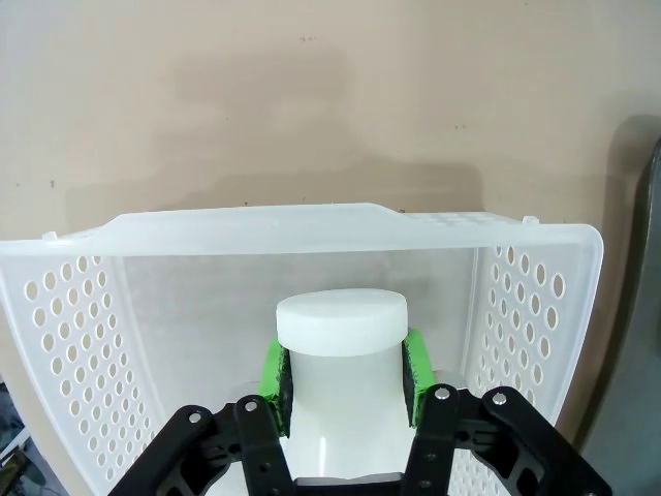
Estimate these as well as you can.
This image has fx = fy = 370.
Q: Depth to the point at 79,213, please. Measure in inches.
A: It's 6.6 in away.
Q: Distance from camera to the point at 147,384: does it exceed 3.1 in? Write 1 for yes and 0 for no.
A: 1
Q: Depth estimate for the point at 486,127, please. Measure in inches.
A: I'd say 5.9 in.
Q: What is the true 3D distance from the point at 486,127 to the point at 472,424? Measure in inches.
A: That's roughly 4.8 in.
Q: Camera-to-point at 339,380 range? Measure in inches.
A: Somewhere near 5.0 in.
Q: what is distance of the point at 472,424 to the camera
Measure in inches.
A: Depth: 3.9 in.
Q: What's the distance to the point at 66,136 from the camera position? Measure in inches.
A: About 6.2 in from the camera.
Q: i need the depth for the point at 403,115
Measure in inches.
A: Its depth is about 6.0 in.
